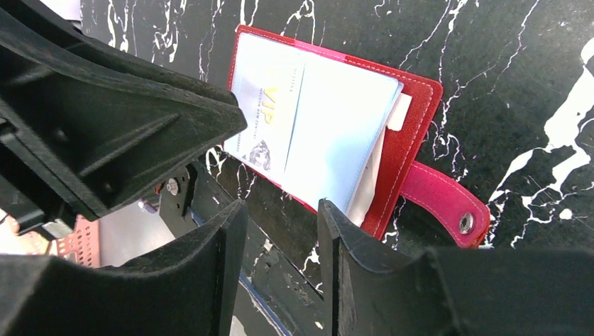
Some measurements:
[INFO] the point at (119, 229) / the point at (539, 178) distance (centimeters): 59.6
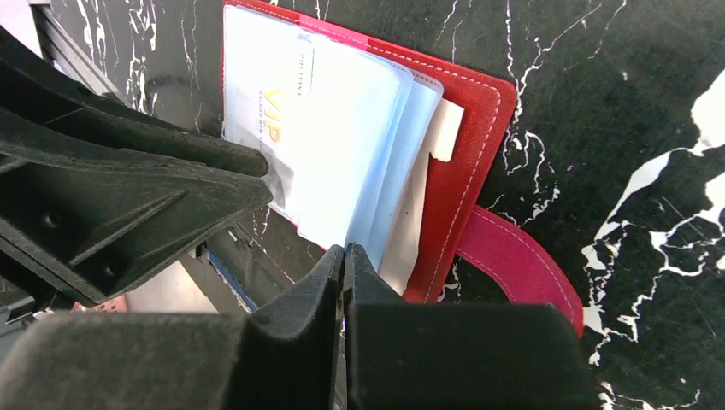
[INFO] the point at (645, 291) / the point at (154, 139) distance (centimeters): 18.9
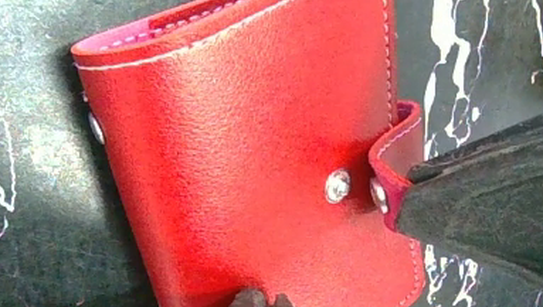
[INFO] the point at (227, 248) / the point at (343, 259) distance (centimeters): 3.9
